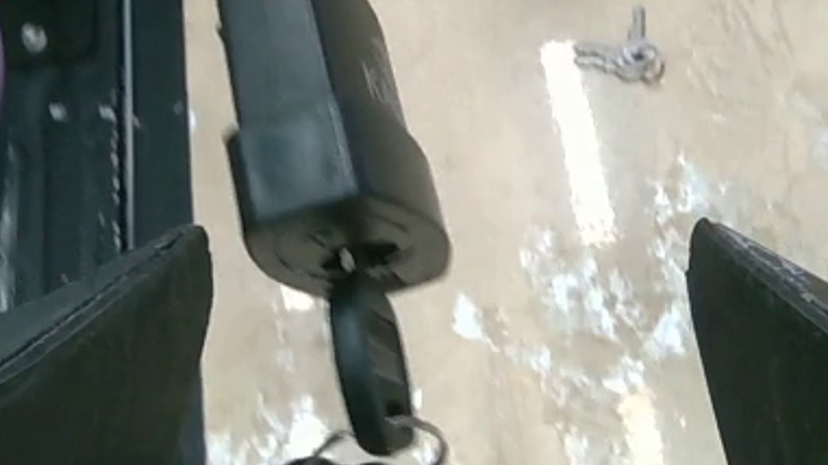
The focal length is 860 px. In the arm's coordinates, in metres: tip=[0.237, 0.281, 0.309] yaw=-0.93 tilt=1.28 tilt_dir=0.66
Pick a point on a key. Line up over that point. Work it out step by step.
Key: at (370, 372)
Spot straight below the gripper: (448, 242)
Gap right in the image ≈ -0.011 m
Gap up in the image ≈ -0.023 m
Image right, in the arm's axes = (cos(yaw), sin(yaw)) = (cos(-0.93), sin(-0.93)) = (0.598, -0.802)
Image up, in the arm's axes = (-sin(yaw), cos(yaw)) = (0.802, 0.598)
Move = gap right * image right + gap up * image up = -0.011 * (0.598, -0.802) + (-0.023) * (0.802, 0.598) = (-0.025, -0.005) m
Goal = tip + move = (0.237, 0.281) + (-0.025, -0.005) = (0.212, 0.276) m
Length of the move = sqrt((-0.025)^2 + (-0.005)^2) = 0.025 m
Lined up already (within 0.02 m)? 0.025 >= 0.02, so no
